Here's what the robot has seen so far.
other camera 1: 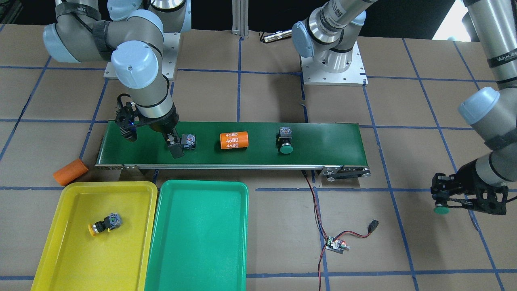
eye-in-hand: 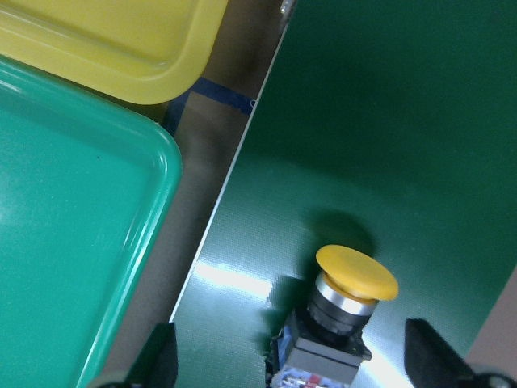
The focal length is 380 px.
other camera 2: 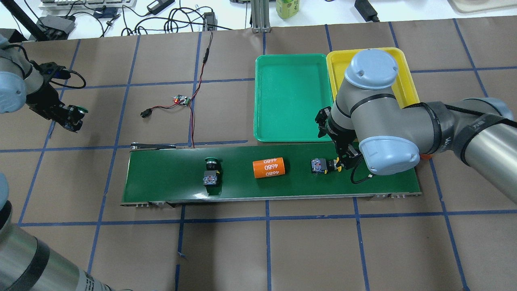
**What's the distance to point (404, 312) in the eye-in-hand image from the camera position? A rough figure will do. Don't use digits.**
Nineteen centimetres.

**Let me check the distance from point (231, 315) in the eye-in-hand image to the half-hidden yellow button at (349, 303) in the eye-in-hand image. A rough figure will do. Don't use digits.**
Six centimetres.

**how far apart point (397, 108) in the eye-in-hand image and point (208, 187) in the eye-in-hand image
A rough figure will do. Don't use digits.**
Thirteen centimetres.

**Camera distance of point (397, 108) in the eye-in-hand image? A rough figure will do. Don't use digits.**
Seventeen centimetres.

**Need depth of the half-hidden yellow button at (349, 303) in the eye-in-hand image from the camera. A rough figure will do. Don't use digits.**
Sixteen centimetres.

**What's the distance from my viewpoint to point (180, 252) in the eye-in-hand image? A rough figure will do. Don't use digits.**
Twenty-five centimetres.

